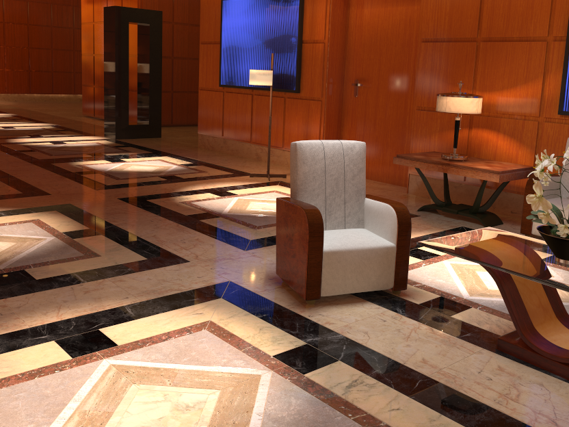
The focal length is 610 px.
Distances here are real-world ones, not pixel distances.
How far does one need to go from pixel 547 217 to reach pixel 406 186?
5.05 m

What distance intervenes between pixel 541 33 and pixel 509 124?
970 millimetres

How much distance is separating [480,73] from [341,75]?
96.0 inches

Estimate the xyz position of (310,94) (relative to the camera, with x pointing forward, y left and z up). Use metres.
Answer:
(8.58, -0.37, 1.70)

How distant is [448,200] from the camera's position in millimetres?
6484

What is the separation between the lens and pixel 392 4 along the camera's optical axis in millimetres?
7717

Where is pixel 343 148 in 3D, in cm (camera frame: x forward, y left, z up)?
(415, -41, 45)

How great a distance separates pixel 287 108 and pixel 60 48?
15854mm

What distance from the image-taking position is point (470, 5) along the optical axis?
21.2 feet

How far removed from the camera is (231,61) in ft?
32.2

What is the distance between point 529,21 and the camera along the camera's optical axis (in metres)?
5.99

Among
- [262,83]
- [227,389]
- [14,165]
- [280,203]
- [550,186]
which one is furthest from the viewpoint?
[14,165]

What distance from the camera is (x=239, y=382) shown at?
9.35ft

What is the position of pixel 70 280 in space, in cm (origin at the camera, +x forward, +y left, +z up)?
(407, 141, -44)

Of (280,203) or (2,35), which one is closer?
(280,203)

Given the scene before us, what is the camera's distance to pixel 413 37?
7.54 metres

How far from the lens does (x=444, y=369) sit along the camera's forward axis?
3048 mm

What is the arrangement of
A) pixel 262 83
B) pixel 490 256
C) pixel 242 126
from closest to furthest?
pixel 490 256 → pixel 262 83 → pixel 242 126

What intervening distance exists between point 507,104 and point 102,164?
5.52m

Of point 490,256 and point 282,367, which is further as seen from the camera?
point 490,256

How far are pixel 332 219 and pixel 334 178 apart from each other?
0.28m

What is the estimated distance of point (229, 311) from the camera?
3655mm

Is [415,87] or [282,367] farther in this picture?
[415,87]
